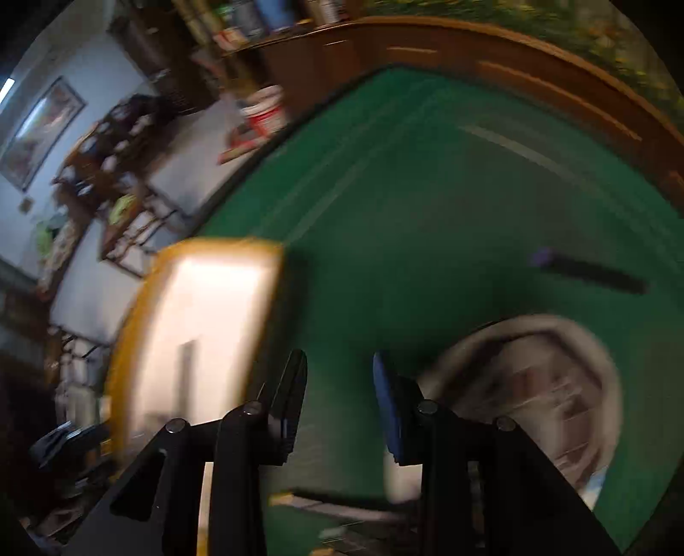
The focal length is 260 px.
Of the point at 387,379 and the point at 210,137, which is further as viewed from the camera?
the point at 210,137

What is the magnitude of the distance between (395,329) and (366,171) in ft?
0.550

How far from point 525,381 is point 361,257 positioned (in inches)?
6.48

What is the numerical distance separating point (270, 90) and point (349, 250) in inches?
72.31

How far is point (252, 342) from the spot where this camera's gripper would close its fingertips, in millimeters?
71

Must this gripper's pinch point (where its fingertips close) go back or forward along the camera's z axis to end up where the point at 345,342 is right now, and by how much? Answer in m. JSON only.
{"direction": "forward", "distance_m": 0.066}

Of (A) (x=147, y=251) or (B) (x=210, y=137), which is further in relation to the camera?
(B) (x=210, y=137)

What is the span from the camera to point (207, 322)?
0.763ft

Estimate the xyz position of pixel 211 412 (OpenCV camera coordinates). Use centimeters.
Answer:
(-11.6, 11.2, 19.7)

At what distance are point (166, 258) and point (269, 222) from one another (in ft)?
0.435

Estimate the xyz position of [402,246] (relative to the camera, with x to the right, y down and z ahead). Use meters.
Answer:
(0.051, -0.034, 0.213)

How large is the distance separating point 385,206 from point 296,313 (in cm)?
12.5

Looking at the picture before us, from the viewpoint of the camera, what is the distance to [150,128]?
201.0 cm

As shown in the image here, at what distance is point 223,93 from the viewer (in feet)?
8.752

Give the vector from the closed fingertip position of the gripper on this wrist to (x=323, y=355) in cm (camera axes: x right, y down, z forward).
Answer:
(-1.4, 1.5, 6.7)

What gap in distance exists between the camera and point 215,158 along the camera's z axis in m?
1.824

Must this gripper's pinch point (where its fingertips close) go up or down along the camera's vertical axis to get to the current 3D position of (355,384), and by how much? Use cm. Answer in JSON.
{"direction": "down", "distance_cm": 3.3}

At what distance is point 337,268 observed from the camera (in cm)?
22.1

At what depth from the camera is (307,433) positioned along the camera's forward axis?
0.176 metres

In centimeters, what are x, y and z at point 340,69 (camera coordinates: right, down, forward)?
(-0.1, -107.2, 96.0)

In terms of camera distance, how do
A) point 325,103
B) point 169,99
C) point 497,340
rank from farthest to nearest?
point 169,99 → point 325,103 → point 497,340

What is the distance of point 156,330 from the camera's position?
250 mm

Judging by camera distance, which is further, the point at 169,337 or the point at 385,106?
the point at 385,106

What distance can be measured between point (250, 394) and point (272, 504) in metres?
0.107

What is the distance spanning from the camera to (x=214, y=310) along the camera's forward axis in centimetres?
23.5

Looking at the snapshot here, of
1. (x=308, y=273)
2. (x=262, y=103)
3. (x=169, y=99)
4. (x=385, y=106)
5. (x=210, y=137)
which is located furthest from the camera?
(x=169, y=99)

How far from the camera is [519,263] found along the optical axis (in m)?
0.178
